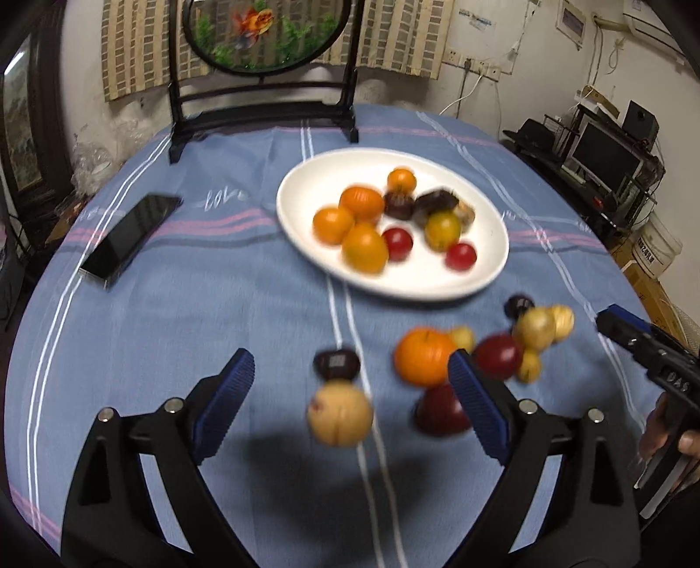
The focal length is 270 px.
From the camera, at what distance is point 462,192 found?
32.6cm

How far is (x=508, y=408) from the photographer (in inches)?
2.67

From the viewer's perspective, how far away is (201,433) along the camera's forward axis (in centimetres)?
6.0

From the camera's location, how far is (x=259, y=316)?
0.664 feet

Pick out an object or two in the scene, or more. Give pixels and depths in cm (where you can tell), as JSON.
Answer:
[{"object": "white plate", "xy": [393, 289], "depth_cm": 19.4}, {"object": "monitor", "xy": [605, 156]}, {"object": "black phone", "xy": [127, 236], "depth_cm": 23.2}, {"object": "framed round goldfish screen", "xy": [262, 39]}]

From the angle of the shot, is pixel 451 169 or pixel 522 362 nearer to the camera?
pixel 522 362

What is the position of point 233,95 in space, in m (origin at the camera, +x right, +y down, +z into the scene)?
(-0.483, -0.758, 0.859)

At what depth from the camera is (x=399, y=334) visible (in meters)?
0.208

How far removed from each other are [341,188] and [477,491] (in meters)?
0.341

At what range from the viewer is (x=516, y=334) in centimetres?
19.8

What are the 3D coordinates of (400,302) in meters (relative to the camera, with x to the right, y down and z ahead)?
(0.043, 0.022, 0.227)

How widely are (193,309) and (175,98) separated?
422mm

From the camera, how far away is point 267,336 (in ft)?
0.633

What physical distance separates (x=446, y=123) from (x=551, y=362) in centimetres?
62.0

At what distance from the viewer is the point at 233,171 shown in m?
0.339

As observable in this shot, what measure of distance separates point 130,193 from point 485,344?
47.5cm

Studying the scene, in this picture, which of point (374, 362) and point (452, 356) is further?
point (374, 362)

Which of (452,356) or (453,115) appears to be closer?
(452,356)
